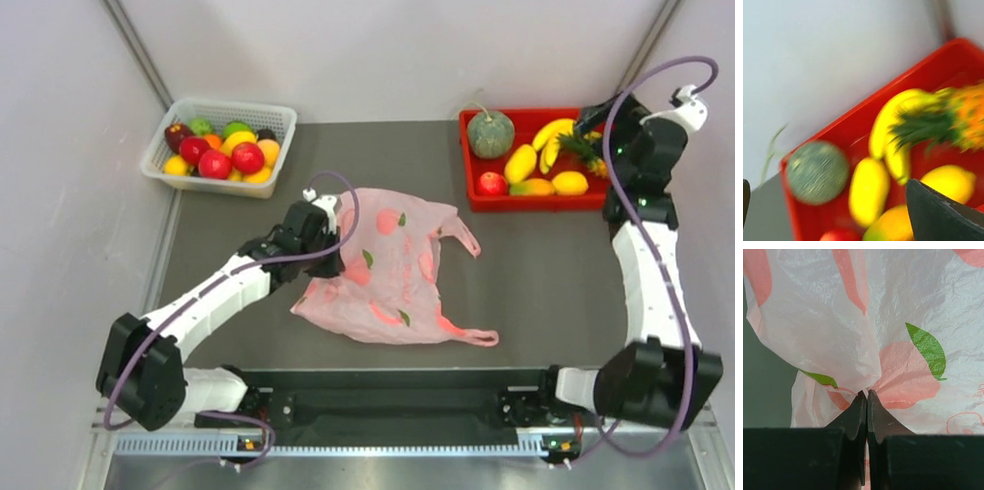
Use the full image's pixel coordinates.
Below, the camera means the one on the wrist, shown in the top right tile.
The melon at (817, 172) has a width of 11.5 centimetres.
Along the camera's viewing axis, the melon at (817, 172) is 45.8 centimetres out.
